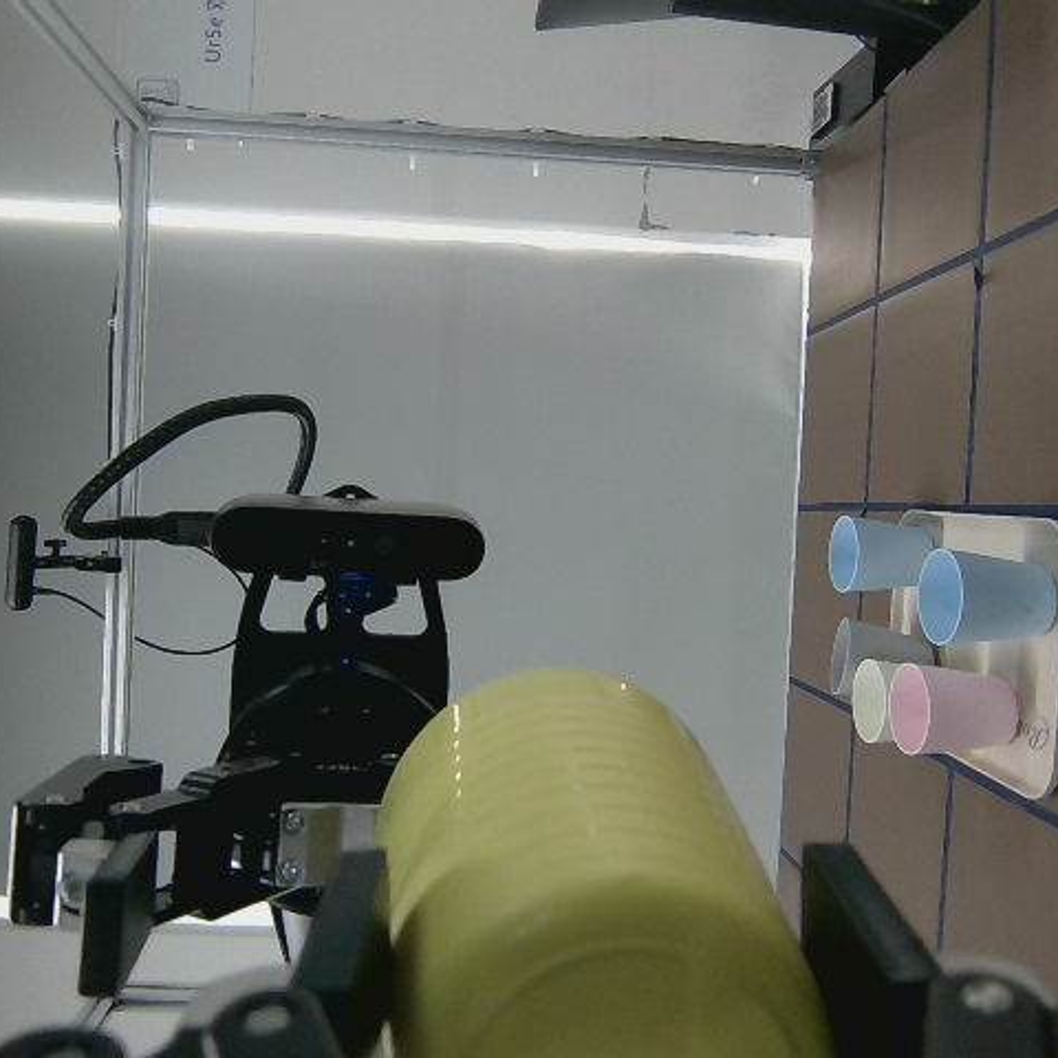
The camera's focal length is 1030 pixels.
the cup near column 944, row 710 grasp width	7cm
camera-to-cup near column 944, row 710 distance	83cm
